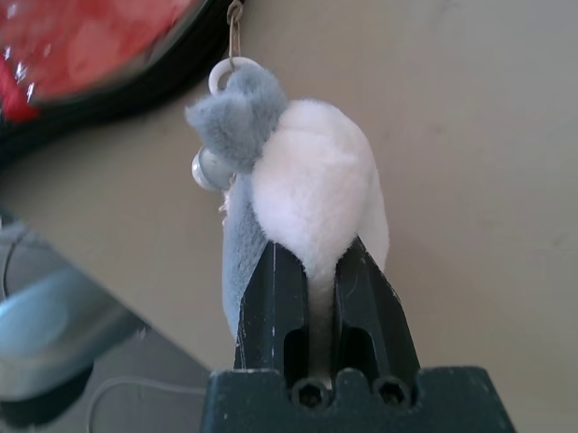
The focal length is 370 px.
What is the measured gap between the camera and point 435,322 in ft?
0.501

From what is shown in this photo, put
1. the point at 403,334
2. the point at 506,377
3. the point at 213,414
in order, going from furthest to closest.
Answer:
the point at 506,377 → the point at 403,334 → the point at 213,414

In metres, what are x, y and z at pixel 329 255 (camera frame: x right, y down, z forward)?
(0.011, 0.010, 0.098)

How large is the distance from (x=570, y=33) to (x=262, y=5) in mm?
138

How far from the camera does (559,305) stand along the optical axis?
144mm

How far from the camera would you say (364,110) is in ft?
0.552

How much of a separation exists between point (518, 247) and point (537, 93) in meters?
0.065

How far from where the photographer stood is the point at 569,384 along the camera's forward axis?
0.141 meters

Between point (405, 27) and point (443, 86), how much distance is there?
1.31 inches

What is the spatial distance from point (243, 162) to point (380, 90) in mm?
90

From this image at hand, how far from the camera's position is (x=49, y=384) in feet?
1.004

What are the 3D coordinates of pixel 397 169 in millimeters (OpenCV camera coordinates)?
(48, -21, 162)

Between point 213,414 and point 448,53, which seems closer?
point 213,414

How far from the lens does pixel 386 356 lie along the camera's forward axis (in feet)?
0.243

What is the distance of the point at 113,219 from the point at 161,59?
0.084 metres

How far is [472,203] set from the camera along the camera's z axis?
155mm

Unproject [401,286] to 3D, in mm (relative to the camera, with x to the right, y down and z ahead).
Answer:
(48, 29, 157)

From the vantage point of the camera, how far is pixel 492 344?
0.484ft

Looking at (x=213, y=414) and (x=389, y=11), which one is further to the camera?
(x=389, y=11)

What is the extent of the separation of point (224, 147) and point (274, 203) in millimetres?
23

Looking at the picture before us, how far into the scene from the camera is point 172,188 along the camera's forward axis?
0.603 feet

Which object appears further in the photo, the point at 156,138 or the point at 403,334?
the point at 156,138

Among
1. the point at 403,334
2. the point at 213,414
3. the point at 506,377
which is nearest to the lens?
the point at 213,414
